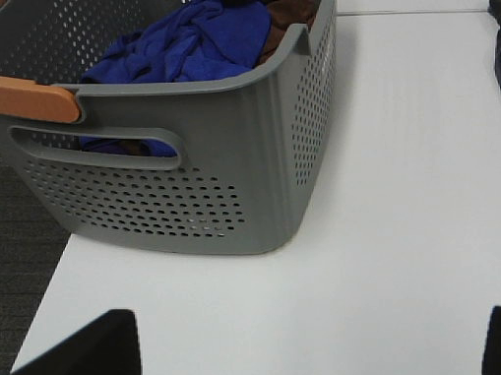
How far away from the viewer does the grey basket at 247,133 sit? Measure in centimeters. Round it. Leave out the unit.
31
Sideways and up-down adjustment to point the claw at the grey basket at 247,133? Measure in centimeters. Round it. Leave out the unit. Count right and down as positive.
(-4, -1)
